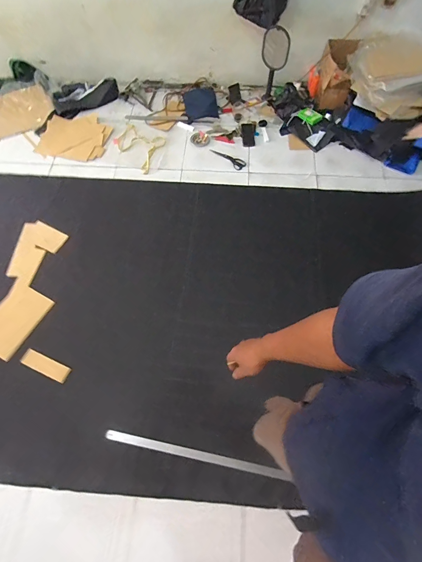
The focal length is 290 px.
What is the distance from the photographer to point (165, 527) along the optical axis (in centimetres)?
105.5

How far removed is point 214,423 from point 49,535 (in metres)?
0.69

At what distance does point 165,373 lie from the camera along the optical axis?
128.6 cm

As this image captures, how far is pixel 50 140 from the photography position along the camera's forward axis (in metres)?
1.81

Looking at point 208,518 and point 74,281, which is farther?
point 74,281

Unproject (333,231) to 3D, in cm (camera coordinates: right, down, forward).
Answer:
(78.0, -31.6, 187.3)

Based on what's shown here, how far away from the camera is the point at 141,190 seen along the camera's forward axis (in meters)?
1.79

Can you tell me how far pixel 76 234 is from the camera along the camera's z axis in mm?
1645

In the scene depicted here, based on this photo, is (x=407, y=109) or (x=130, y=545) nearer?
(x=130, y=545)

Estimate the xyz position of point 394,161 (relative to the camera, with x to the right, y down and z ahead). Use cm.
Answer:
(108.3, -70.5, 174.2)

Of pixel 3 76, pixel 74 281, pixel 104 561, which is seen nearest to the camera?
pixel 104 561

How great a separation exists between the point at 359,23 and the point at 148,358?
2233 mm

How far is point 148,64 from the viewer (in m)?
2.00

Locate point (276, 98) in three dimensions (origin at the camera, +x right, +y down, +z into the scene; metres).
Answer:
(0.435, -1.222, 1.966)

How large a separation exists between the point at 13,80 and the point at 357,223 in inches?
93.66

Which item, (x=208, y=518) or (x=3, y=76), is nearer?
(x=208, y=518)

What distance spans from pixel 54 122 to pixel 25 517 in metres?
2.04

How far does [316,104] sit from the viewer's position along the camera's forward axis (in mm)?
1936

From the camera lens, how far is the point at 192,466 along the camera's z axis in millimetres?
1131

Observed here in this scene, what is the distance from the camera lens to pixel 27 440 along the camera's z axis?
1.16m

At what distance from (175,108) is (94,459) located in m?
1.98

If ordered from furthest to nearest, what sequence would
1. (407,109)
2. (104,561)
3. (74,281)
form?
(407,109)
(74,281)
(104,561)

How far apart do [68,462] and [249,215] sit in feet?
5.03
